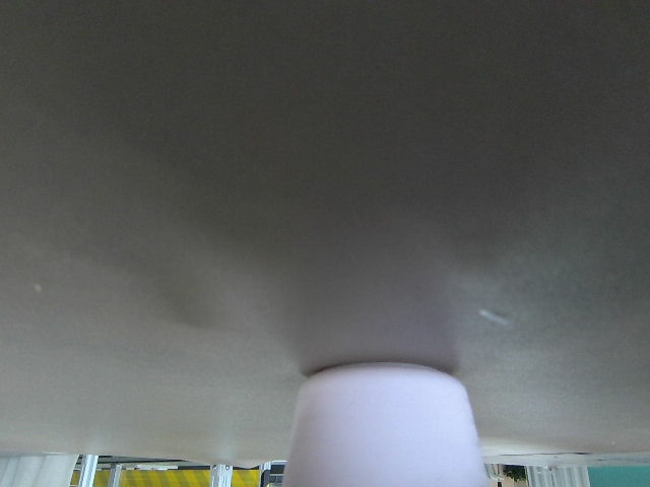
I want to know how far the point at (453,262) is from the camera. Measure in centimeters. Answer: 8
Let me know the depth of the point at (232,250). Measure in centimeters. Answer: 8
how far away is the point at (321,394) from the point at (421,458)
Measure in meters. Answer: 0.03
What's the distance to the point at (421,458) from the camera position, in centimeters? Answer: 13
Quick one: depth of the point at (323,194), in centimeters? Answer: 6
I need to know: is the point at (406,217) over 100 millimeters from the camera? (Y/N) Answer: N
